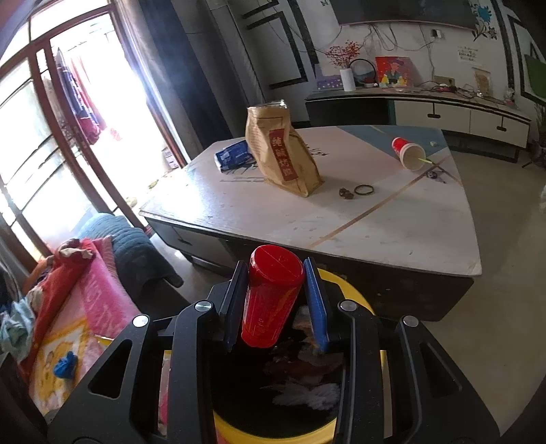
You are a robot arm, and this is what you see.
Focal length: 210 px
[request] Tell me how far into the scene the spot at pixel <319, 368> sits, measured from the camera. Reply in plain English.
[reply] I'd estimate 34.3 centimetres.
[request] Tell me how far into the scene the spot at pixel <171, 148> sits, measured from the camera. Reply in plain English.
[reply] I'd estimate 175.9 centimetres.
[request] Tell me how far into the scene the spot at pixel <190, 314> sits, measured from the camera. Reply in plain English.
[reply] I'd estimate 7.2 centimetres.
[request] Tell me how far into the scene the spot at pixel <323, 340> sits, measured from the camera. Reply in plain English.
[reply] I'd estimate 6.8 centimetres.
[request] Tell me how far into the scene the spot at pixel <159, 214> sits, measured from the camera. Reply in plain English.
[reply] I'd estimate 80.6 centimetres.
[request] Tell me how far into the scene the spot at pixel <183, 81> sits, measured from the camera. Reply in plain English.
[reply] I'd estimate 138.0 centimetres.
